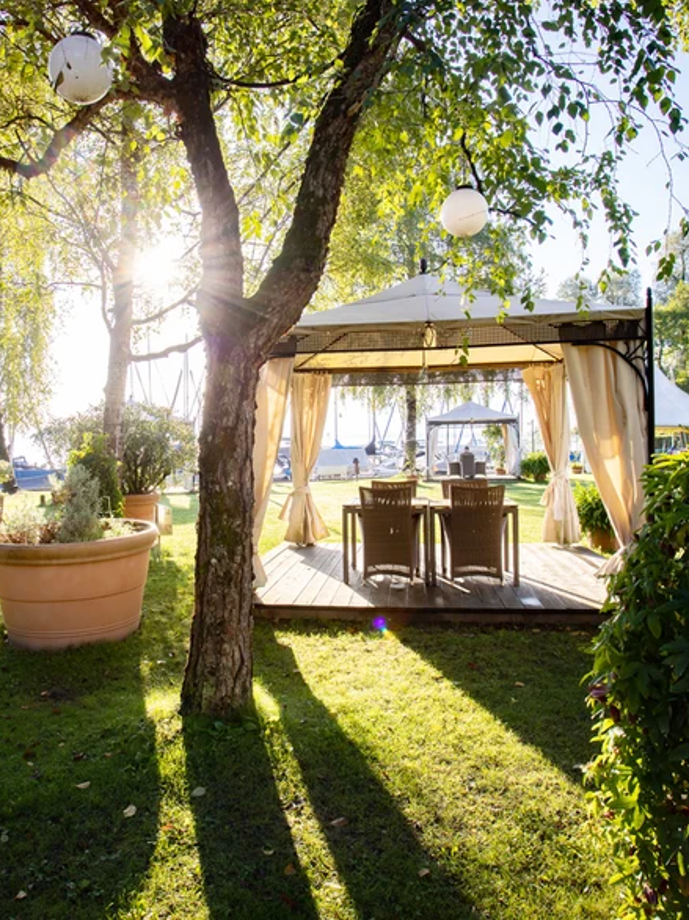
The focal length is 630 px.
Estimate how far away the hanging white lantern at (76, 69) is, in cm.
242.4
